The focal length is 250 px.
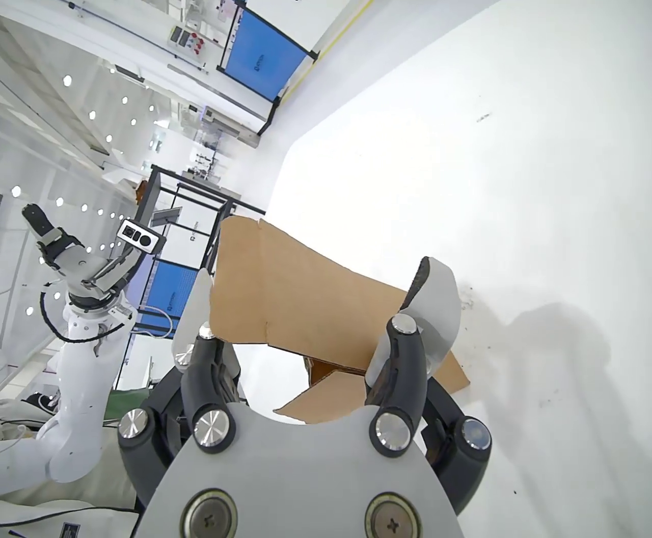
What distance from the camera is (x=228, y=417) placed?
0.059 meters

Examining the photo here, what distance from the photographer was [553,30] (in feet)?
0.560

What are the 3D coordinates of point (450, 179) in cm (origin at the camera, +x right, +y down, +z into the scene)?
(13.0, -7.5, 22.5)

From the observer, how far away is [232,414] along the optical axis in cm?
6.2

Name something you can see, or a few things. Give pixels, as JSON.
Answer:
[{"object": "carton", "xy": [295, 300]}]

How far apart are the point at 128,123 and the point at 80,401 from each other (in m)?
5.492

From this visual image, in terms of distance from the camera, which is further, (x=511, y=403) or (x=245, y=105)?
(x=245, y=105)

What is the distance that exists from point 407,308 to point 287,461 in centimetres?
5.8

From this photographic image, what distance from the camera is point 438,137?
25.2cm

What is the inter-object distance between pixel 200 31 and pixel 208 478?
5.088 m

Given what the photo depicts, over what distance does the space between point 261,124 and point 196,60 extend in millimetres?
1211

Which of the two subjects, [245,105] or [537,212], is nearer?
[537,212]

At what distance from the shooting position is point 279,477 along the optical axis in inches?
1.95

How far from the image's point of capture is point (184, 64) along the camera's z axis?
3.437 m

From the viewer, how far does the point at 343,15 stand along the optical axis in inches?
104.59

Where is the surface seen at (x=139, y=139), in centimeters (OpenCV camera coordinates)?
(-314.0, -219.4, 444.2)

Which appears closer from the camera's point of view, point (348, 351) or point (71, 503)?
point (348, 351)

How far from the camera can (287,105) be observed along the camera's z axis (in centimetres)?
372.3
